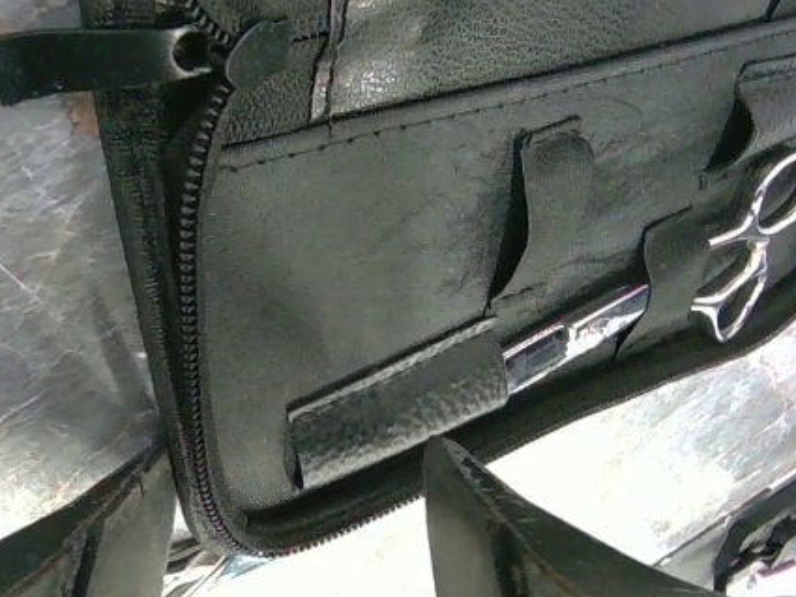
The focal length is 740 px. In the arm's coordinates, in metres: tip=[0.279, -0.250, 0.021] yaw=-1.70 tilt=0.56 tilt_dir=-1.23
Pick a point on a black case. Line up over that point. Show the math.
Black case: pixel (399, 133)
Spot straight below the gripper: (289, 444)
Offset right in the image ≈ 0.022 m
Offset up in the image ≈ 0.060 m
Image right, in the arm's axes = (cos(yaw), sin(yaw)) = (cos(-1.70), sin(-1.70)) = (-0.129, -0.992)
Image up, in the arm's axes = (-sin(yaw), cos(yaw)) = (0.992, -0.129)
Move = offset right × image right + offset up × image up = 0.022 × (-0.129, -0.992) + 0.060 × (0.992, -0.129) = (0.057, -0.030) m
New position = tip + move = (0.279, -0.250) + (0.057, -0.030) = (0.336, -0.280) m
Distance to move = √(0.057² + (-0.030)²) = 0.064 m
Lined up before the move (within 0.02 m)? 0.064 ≥ 0.02, so no
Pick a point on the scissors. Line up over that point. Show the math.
Scissors: pixel (725, 307)
Spot straight below the gripper: (289, 444)
Offset right in the image ≈ 0.138 m
Offset up in the image ≈ -0.007 m, ignoring height (the point only appears above the landing spot because of the viewpoint)
Image right, in the arm's axes = (cos(yaw), sin(yaw)) = (cos(-1.70), sin(-1.70)) = (-0.129, -0.992)
Image up, in the arm's axes = (-sin(yaw), cos(yaw)) = (0.992, -0.129)
Move = offset right × image right + offset up × image up = 0.138 × (-0.129, -0.992) + (-0.007) × (0.992, -0.129) = (-0.025, -0.136) m
New position = tip + move = (0.279, -0.250) + (-0.025, -0.136) = (0.254, -0.386) m
Distance to move = √((-0.025)² + (-0.136)²) = 0.138 m
Lined up before the move (within 0.02 m)? 0.138 ≥ 0.02, so no
